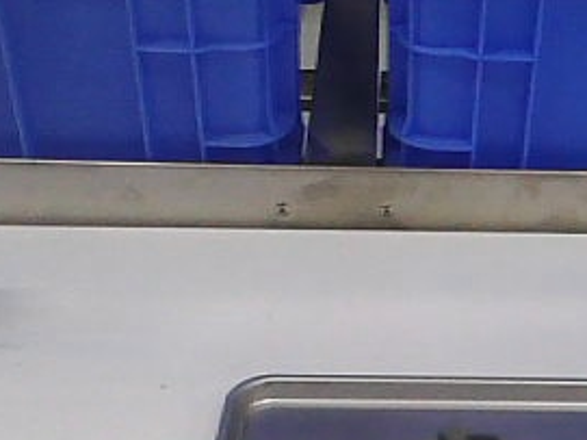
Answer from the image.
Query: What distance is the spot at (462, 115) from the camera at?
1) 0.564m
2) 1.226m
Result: 1) 0.564m
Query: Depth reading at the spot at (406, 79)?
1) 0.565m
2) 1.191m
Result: 1) 0.565m
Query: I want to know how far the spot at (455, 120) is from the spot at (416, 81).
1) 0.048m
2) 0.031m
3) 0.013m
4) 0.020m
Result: 2) 0.031m
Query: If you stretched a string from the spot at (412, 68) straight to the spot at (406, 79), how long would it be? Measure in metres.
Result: 0.012m
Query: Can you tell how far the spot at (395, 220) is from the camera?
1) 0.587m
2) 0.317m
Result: 1) 0.587m
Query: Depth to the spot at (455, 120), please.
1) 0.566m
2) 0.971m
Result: 1) 0.566m
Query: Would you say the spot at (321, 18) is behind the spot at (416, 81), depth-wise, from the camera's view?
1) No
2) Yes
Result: 2) Yes
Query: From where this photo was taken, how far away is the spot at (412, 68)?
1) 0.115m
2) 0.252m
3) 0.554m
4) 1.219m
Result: 3) 0.554m
